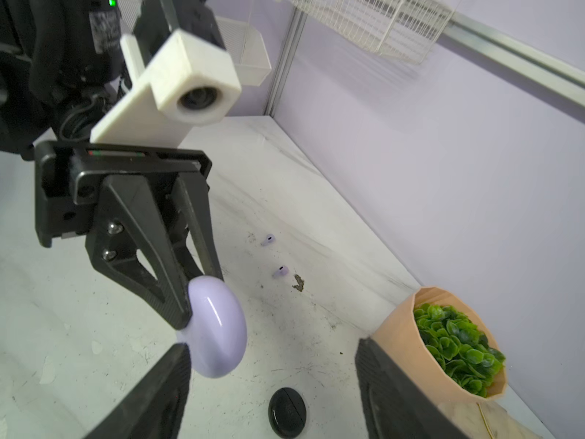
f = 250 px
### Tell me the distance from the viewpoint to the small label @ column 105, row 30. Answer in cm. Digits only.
14.5

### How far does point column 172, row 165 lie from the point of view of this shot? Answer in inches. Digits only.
6.0

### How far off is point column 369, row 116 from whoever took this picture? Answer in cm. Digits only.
61.9

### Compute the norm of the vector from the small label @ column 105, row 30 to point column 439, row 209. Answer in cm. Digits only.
59.3

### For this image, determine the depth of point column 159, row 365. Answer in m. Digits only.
0.076

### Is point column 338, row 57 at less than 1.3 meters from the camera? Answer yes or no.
Yes.

